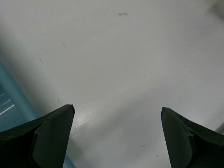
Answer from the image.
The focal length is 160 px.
Looking at this photo, what's the depth of the blue tray located at (x=10, y=88)? -> Depth: 26.0 centimetres.
Would you say the blue tray located at (x=10, y=88) is left or right of the gripper? -> Left.
